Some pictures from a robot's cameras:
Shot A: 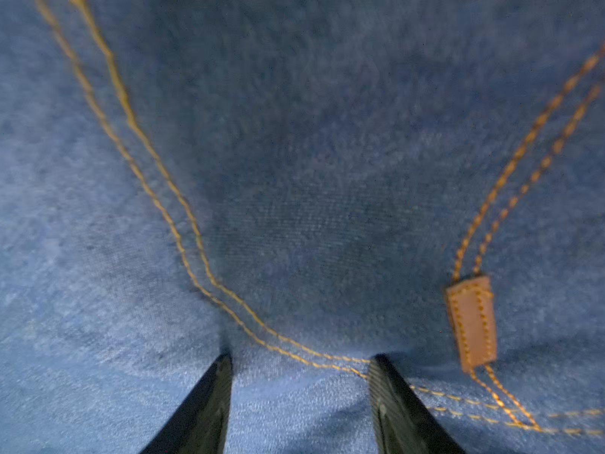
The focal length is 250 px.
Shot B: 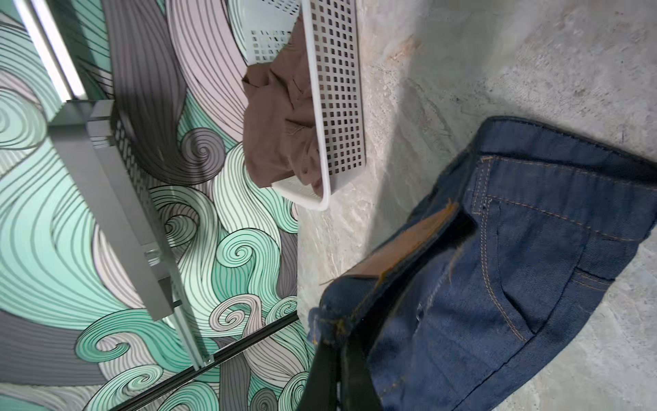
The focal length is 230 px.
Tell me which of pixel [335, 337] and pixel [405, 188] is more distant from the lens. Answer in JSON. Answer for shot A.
{"estimate": "pixel [335, 337]"}
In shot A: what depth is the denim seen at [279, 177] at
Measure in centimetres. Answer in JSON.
{"estimate_cm": 6.5}
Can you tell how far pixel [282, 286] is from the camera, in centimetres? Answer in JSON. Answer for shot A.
{"estimate_cm": 8.1}
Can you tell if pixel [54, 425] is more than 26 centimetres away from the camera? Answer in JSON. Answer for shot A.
{"estimate": false}
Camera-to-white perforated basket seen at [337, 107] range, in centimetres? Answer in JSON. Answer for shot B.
{"estimate_cm": 32.1}
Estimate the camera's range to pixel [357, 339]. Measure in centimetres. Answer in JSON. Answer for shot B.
{"estimate_cm": 8.2}
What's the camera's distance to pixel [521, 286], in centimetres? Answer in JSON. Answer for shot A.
{"estimate_cm": 7.6}
